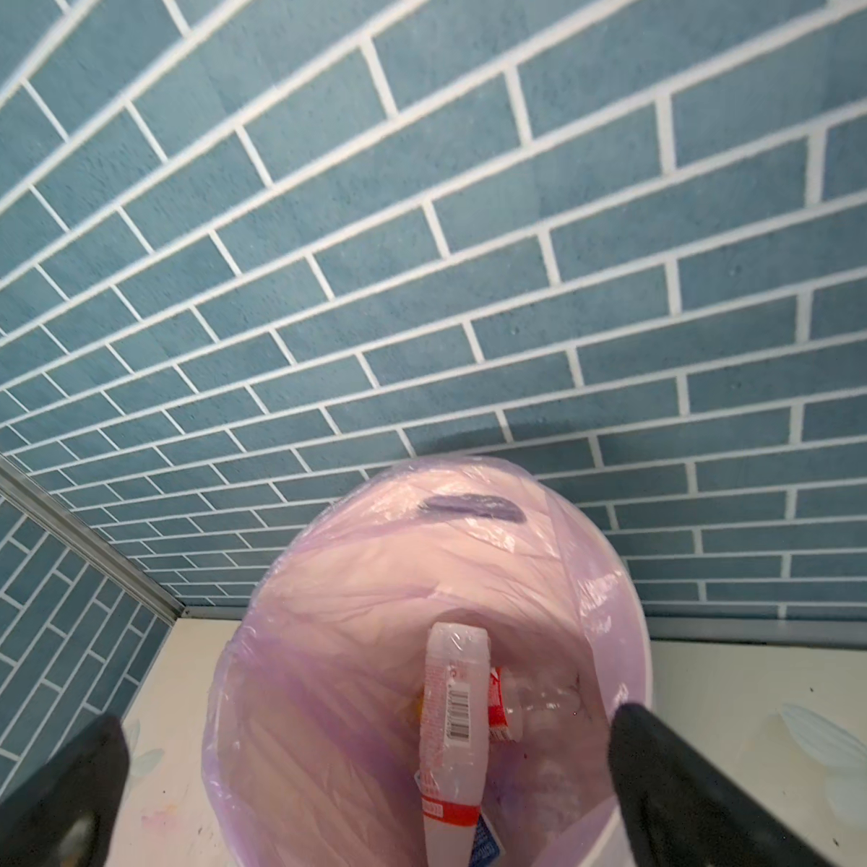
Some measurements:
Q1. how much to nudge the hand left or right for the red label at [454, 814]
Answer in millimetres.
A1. 74 right

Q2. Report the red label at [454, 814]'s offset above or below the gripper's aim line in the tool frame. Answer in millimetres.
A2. 319 down

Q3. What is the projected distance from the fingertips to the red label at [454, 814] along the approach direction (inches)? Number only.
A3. 6.3

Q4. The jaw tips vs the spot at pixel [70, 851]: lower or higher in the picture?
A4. higher

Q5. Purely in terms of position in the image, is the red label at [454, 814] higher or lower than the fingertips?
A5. lower

